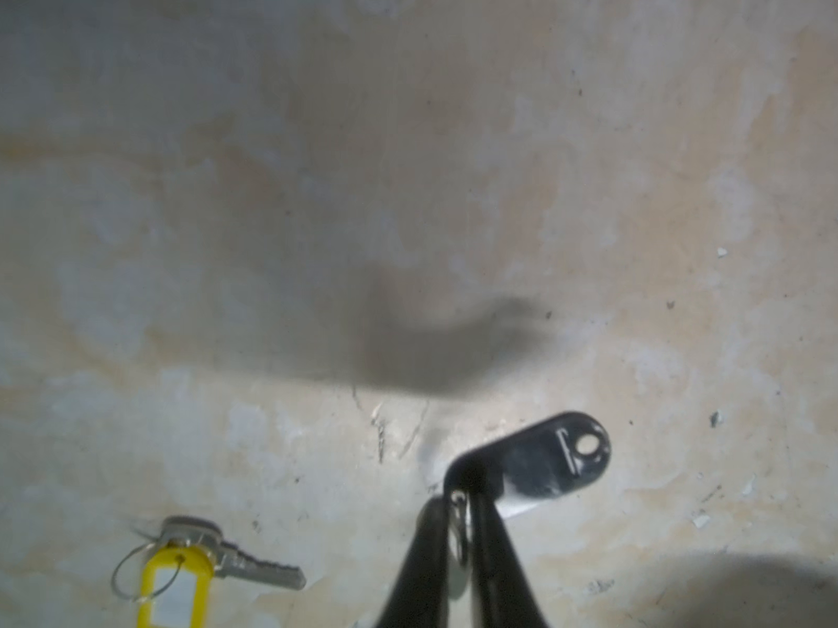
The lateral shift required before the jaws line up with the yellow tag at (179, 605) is 10.9 centimeters to the left.
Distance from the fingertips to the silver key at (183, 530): 10.7 centimeters.
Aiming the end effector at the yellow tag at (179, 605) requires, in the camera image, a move down.
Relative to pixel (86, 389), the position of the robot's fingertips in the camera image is lower.
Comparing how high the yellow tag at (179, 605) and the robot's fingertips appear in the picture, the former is lower.
